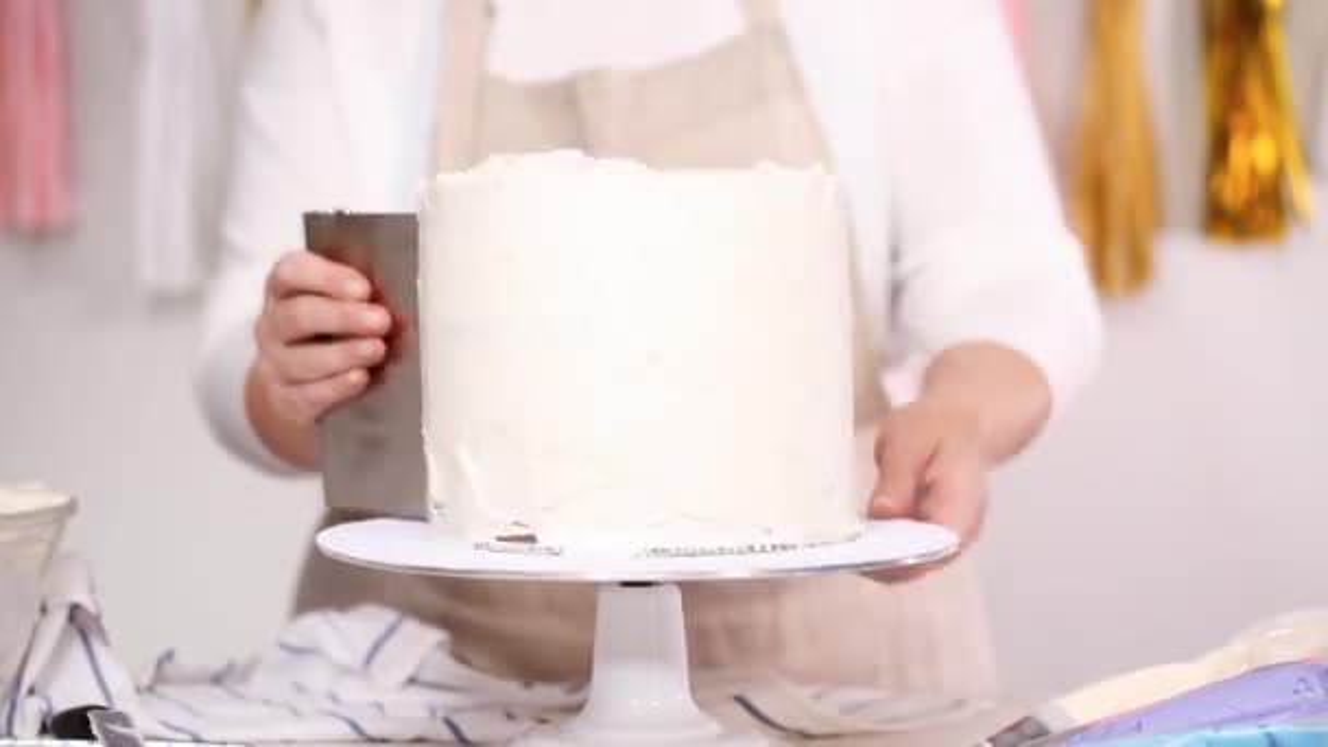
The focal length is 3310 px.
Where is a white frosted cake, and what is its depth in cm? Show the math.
Position in the image: (634, 352)
Opposite edges: (420, 309), (848, 396)
Apparent size = √((848 − 420)² + (396 − 309)²) = 437 px
True size ≈ 20.5 cm
Distance = focal length × true size / apparent size = 3310 × 20.5 / 437 = 155.3 cm
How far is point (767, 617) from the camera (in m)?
2.069
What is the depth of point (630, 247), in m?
1.544
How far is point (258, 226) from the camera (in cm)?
215.7
